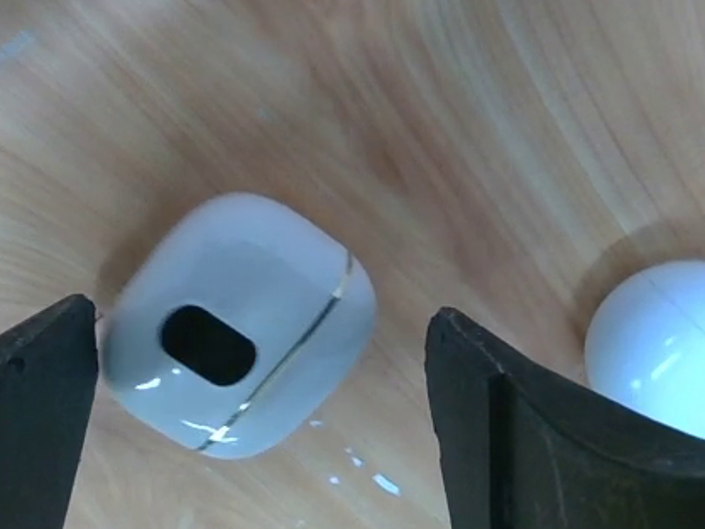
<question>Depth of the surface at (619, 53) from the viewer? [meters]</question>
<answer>0.144 meters</answer>
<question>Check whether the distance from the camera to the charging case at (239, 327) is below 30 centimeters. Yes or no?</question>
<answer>Yes</answer>
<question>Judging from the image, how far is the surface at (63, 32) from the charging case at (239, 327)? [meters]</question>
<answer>0.064 meters</answer>
